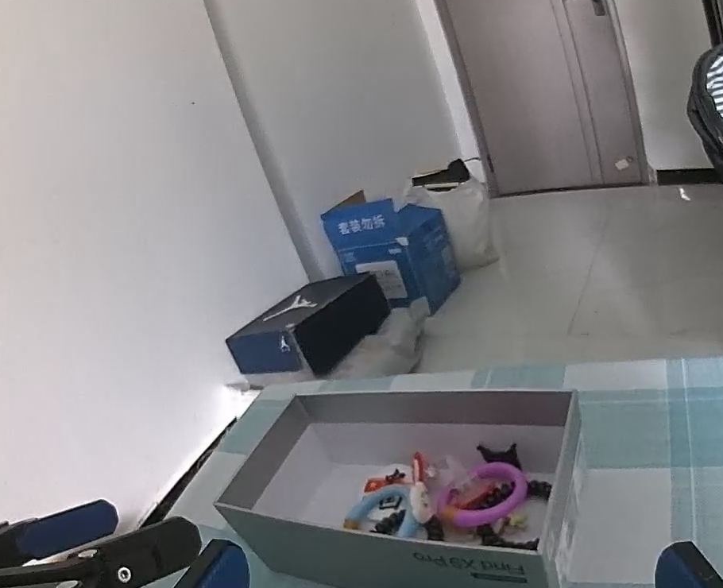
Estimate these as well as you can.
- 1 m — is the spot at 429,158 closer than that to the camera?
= No.
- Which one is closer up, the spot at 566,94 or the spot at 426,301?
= spot at 426,301
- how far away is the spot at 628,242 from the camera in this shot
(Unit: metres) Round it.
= 1.5
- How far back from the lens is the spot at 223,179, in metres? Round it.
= 1.3
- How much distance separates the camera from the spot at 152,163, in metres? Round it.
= 1.1
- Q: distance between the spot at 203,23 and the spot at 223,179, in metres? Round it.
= 0.5
